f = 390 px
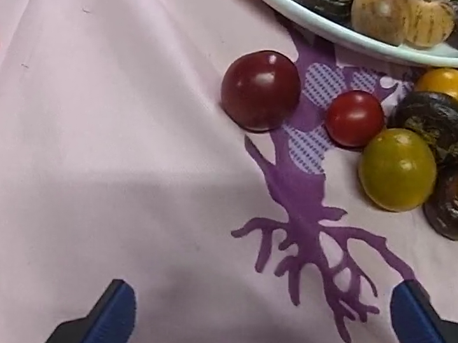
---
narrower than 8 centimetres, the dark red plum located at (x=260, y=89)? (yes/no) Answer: yes
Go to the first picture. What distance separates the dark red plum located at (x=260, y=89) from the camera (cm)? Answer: 18 centimetres
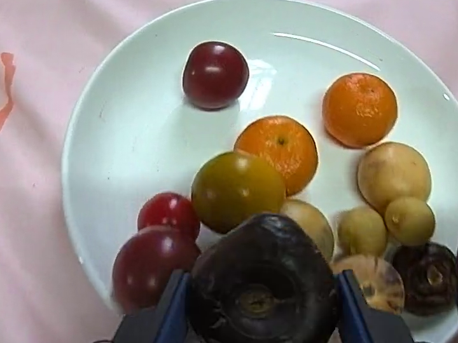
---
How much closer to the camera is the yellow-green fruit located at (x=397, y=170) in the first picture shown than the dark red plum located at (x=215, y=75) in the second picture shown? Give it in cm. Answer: 4 centimetres
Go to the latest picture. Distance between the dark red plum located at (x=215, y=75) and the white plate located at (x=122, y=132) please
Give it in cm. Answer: 6 centimetres
